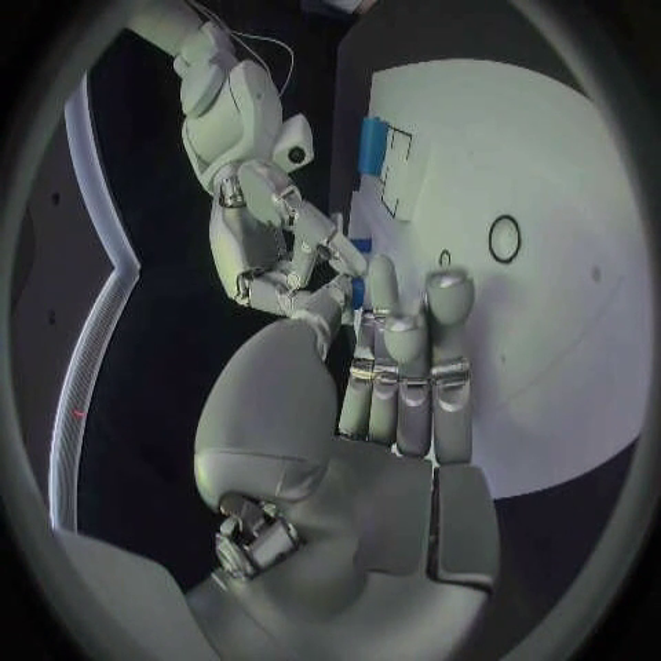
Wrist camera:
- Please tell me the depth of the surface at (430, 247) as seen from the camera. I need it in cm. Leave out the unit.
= 13.6
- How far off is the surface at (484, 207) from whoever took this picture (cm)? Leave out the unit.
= 7.8
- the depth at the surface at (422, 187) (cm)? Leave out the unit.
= 13.6
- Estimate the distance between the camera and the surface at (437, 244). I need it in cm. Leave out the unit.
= 12.7
